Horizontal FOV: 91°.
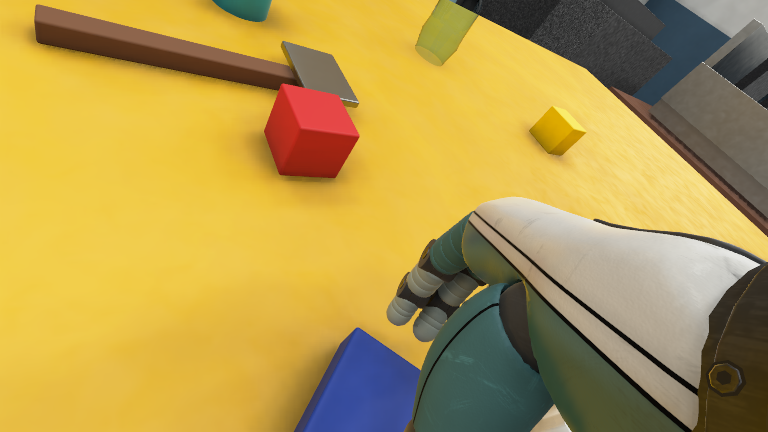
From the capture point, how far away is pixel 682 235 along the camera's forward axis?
2.85 inches

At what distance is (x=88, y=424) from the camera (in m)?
0.152

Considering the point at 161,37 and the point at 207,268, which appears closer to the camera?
the point at 207,268

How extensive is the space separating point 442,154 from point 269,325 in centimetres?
30.9

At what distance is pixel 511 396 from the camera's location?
81mm

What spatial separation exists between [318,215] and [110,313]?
14.4 centimetres

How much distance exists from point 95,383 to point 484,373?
0.558ft

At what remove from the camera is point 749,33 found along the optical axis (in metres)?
3.005

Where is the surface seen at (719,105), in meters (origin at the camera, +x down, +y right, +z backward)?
(-0.919, 2.789, -3.131)

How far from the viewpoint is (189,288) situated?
0.678ft

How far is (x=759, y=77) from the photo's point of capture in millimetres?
3100

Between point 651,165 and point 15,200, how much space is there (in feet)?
4.091

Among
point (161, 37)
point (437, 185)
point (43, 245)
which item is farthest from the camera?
point (437, 185)

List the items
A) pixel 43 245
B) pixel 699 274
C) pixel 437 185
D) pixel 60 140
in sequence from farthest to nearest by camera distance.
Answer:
pixel 437 185
pixel 60 140
pixel 43 245
pixel 699 274

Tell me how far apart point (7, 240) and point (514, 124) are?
2.167ft

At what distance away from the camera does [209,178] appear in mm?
261

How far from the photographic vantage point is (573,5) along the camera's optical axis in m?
3.032

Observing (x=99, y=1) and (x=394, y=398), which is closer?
(x=394, y=398)

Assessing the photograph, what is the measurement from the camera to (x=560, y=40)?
130.15 inches

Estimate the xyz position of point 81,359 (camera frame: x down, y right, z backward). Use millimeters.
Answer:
(63, -132, -164)

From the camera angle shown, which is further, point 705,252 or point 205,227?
point 205,227

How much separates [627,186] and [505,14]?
3115mm

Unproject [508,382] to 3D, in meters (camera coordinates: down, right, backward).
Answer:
(0.036, 0.027, -0.081)
